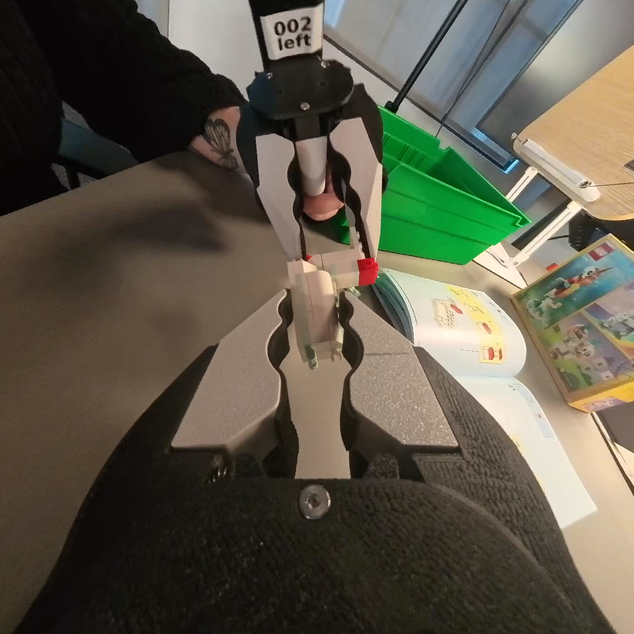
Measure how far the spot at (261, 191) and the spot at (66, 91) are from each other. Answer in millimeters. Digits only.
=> 262
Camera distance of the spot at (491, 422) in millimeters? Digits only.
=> 68
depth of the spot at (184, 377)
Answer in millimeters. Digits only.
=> 82
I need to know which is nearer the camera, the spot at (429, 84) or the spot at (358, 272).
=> spot at (358, 272)
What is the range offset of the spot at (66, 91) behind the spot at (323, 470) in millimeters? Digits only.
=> 101
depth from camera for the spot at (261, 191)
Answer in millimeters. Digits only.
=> 165
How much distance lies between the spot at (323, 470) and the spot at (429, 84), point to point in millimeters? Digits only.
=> 2943
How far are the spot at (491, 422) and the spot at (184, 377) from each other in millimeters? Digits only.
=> 88
